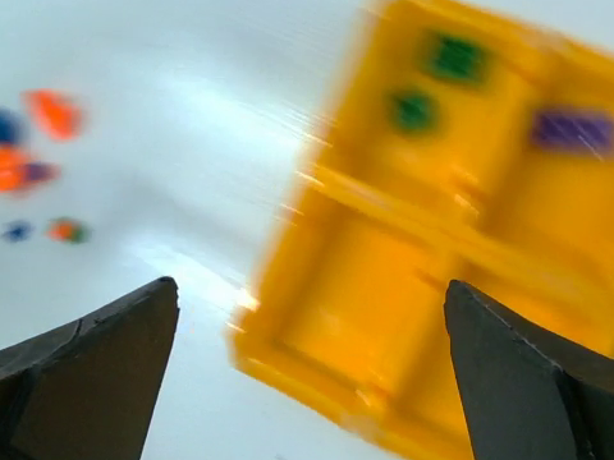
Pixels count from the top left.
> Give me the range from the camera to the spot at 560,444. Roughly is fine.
~3 in
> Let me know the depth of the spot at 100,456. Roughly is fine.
~4 in
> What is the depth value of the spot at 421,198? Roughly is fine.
~17 in
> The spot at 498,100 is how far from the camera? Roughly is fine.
~13 in
